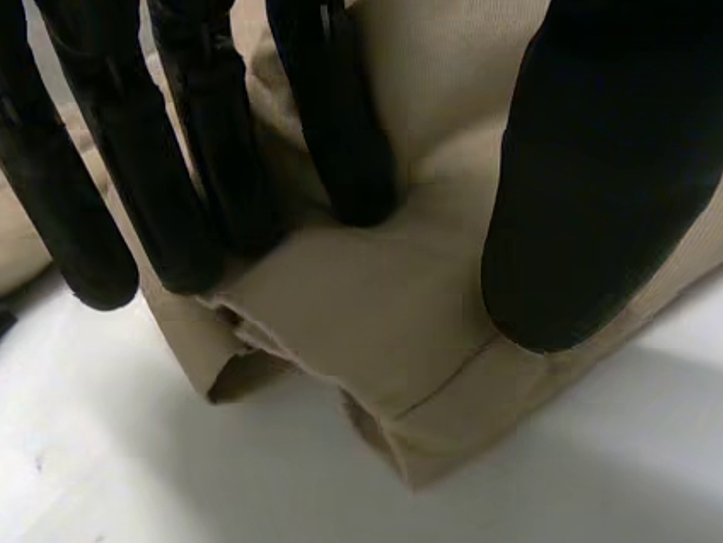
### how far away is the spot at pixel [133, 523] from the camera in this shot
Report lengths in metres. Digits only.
0.151

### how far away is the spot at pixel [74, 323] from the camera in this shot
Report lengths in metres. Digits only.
0.244

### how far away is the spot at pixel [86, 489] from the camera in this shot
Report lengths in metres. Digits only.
0.166

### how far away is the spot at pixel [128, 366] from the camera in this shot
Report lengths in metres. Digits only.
0.204

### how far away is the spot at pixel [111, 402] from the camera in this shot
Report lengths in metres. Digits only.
0.193

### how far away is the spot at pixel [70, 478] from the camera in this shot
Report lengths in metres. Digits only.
0.171

